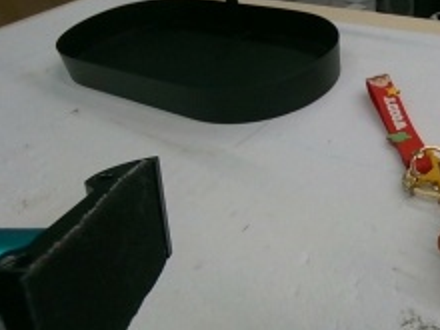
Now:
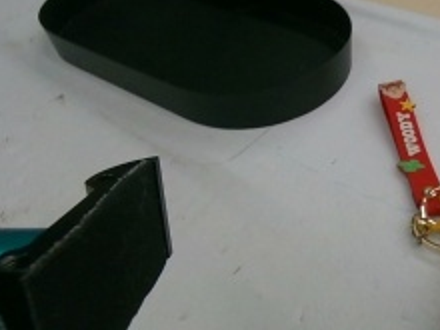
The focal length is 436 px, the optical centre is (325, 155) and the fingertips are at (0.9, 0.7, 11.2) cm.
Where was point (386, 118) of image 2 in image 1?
[374, 104]
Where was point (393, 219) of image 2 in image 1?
[385, 179]
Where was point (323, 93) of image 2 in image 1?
[315, 90]
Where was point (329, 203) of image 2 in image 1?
[326, 171]
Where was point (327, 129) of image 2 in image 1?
[321, 117]
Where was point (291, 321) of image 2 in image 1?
[298, 263]
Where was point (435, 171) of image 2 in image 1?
[420, 139]
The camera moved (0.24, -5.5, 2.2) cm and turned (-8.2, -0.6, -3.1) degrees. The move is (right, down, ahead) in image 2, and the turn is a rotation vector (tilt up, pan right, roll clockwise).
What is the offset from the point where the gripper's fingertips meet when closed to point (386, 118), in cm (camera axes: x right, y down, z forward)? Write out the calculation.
Same point in image 1: (374, 104)
Lens distortion: small
Corrected for the turn = (374, 104) rotated by (8.2, 0.6, 3.1) degrees = (385, 42)
Disparity in y = 42 − 118 = -76 px
Pixels from centre = 42 − 155 = -113 px
Depth = (focal length × move down − pixels from centre × move ahead) ÷ disparity = (436 × (-5.5) − (-113) × 2.2) ÷ (-76) = (-2398 − (-248.6)) ÷ (-76) = -2149.4 ÷ (-76) = 28.3 cm
Right of the camera = (x − centre x) × depth ÷ focal length = (386 − 325) × 28.3 ÷ 436 = 4.0 cm
Down from the camera = (y − centre y) × depth ÷ focal length = (118 − 155) × 28.3 ÷ 436 = -2.4 cm
From the fingertips = (right, down, depth) − fingertips = (4.0, -2.4, 28.3) − (0.9, 0.7, 11.2) = (3.1, -3.1, 17.1) cm
Between the fingers? no
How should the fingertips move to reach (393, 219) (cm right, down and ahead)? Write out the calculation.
Same point in image 1: (385, 179)
Lens distortion: small
Corrected for the turn = (385, 179) rotated by (8.2, 0.6, 3.1) degrees = (390, 120)
Disparity in y = 120 − 219 = -99 px
Pixels from centre = 120 − 155 = -35 px
Depth = (focal length × move down − pixels from centre × move ahead) ÷ disparity = (436 × (-5.5) − (-35) × 2.2) ÷ (-99) = (-2398 − (-77)) ÷ (-99) = -2321 ÷ (-99) = 23.4 cm
Right of the camera = (x − centre x) × depth ÷ focal length = (393 − 325) × 23.4 ÷ 436 = 3.6 cm
Down from the camera = (y − centre y) × depth ÷ focal length = (219 − 155) × 23.4 ÷ 436 = 3.4 cm
From the fingertips = (right, down, depth) − fingertips = (3.6, 3.4, 23.4) − (0.9, 0.7, 11.2) = (2.7, 2.7, 12.2) cm
Between the fingers? no
